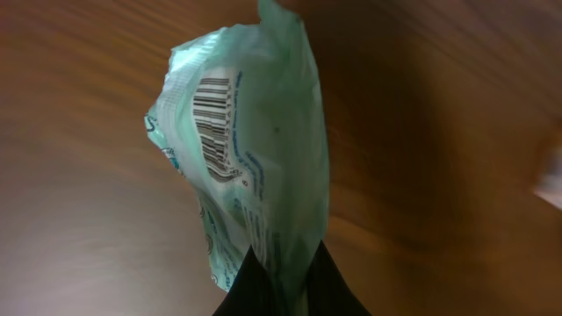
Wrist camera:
Of the point at (492, 106) and the point at (15, 70), is the latter farther from the camera? Answer yes or no.
Answer: no
The point at (50, 139) is it farther from camera than the point at (499, 125)? Answer yes or no.
Answer: no
Between the point at (385, 75) and the point at (522, 213), which is nearer the lens?
Answer: point at (385, 75)
Depth reading at the point at (444, 69) (cm)?
Answer: 26.3
distance the point at (492, 106) and the point at (385, 75)
(in cm)
Answer: 12.1
